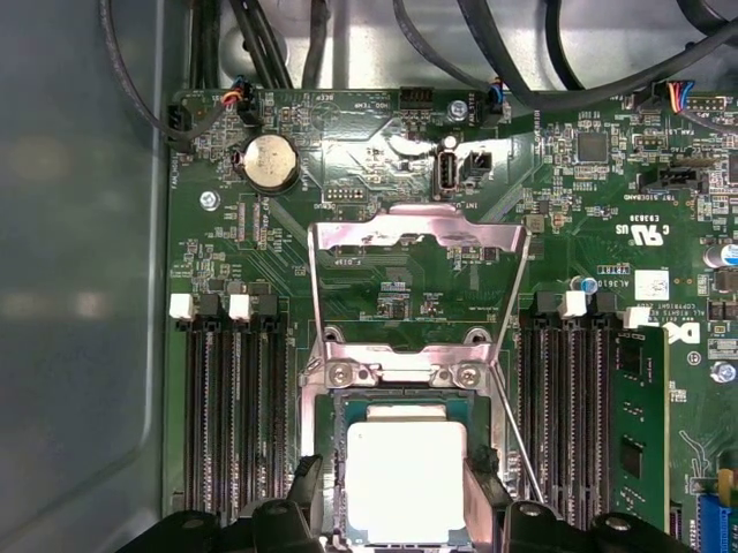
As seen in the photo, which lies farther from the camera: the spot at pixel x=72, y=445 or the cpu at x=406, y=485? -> Probably the cpu at x=406, y=485.
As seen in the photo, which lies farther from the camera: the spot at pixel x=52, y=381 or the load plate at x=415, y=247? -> Probably the load plate at x=415, y=247.
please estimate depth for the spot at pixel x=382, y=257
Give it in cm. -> Roughly 17.4 cm from the viewpoint.
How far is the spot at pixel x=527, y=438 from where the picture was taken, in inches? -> Depth: 6.7 in.
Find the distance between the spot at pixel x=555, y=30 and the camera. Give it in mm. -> It's about 182 mm away.
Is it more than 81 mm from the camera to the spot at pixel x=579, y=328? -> yes
